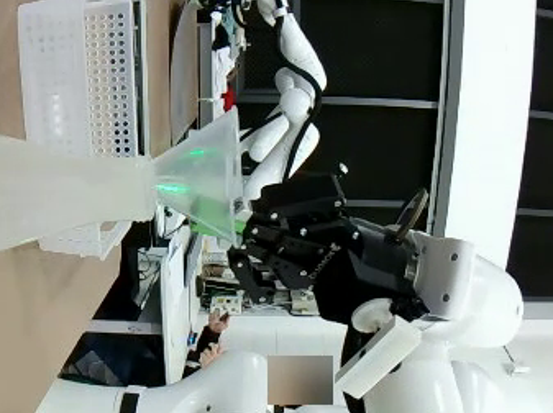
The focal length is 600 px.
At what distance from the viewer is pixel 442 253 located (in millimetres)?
452

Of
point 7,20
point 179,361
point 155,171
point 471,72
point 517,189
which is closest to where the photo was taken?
point 155,171

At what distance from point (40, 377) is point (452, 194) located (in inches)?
175.69

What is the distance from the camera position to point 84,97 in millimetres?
559

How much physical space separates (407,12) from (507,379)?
2963 millimetres

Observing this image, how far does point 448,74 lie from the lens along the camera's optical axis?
4499 millimetres

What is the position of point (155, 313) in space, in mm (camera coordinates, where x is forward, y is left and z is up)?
(2217, 466, -409)

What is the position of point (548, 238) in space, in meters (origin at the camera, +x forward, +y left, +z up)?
(5.021, -2.481, -0.241)

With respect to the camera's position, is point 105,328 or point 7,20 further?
point 105,328

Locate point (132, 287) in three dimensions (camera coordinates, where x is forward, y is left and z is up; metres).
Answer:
(2.781, 0.695, -0.385)

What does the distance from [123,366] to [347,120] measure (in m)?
2.98

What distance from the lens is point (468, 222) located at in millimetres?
4813

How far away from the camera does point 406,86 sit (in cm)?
464.9

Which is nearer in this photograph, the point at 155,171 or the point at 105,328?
the point at 155,171

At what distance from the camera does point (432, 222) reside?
510.6 cm

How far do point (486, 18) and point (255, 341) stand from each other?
10.329 feet

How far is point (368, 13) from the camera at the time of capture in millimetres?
4408

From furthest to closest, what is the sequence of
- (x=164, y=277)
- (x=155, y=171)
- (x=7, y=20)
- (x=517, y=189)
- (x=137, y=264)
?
(x=517, y=189)
(x=137, y=264)
(x=164, y=277)
(x=7, y=20)
(x=155, y=171)

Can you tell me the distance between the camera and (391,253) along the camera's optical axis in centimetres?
46.2

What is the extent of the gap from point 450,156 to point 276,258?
14.615 feet

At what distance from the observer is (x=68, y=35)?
54.3cm

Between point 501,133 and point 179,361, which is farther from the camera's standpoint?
point 501,133

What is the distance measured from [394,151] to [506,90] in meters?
1.06
